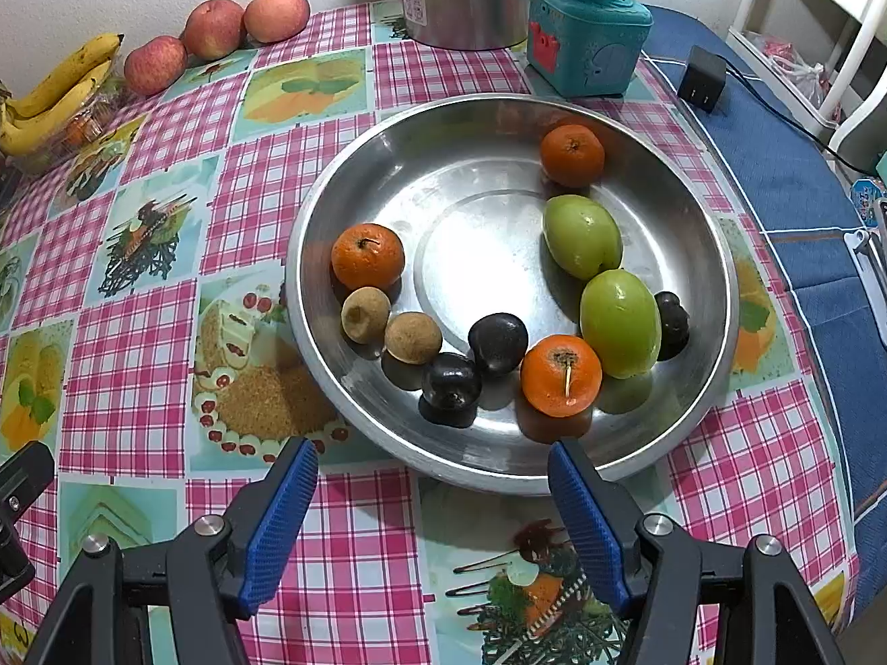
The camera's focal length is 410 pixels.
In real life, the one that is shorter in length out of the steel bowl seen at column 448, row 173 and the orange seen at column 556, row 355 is the orange.
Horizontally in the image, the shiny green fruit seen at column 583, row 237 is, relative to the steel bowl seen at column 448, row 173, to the right.
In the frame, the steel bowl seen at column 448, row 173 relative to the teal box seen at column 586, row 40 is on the left.
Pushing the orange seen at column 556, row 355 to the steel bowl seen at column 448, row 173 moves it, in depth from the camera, farther
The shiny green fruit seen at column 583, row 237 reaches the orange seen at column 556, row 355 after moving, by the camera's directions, 2.0 centimeters to the left, 5.6 centimeters down and 1.6 centimeters back.
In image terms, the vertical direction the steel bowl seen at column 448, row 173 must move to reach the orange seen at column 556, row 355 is down.
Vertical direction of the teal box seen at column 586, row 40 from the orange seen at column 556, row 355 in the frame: up
